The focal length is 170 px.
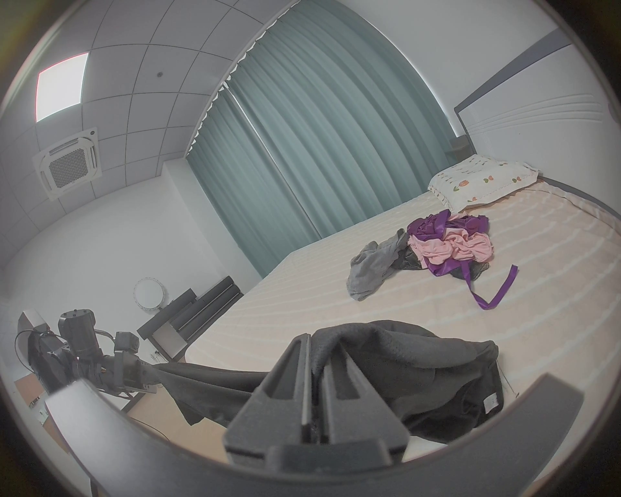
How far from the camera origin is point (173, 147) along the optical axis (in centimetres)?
204.5

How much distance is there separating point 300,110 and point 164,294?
3.087 meters

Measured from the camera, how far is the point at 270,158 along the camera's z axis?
71.64 inches

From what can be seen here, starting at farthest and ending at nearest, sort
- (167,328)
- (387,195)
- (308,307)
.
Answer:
(167,328)
(387,195)
(308,307)

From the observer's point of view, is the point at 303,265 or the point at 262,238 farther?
the point at 262,238

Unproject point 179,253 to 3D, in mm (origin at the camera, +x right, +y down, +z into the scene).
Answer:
(-2202, 86, 2366)

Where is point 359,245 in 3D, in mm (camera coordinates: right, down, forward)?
(281, -18, 937)

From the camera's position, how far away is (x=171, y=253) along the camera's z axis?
2.278m

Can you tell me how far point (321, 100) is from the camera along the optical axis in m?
1.285

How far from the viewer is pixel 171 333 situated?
72.90 inches

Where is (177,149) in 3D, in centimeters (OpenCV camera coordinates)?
(-231.7, -172.4, 215.5)

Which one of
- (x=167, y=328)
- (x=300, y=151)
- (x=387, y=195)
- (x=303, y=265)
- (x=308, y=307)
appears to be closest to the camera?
(x=308, y=307)

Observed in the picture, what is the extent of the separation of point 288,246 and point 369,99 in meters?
1.957

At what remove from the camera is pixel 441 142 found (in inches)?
41.48

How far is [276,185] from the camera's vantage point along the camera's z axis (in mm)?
1963

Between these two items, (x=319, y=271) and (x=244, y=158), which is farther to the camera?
(x=244, y=158)

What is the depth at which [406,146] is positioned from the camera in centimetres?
120.8

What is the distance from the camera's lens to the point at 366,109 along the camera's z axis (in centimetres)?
118.1

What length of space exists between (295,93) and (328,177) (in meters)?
0.963

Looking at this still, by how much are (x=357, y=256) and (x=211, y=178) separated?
2.884 m

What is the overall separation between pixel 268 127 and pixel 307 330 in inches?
80.69

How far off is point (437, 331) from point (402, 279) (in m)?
0.221

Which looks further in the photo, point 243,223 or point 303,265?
point 243,223
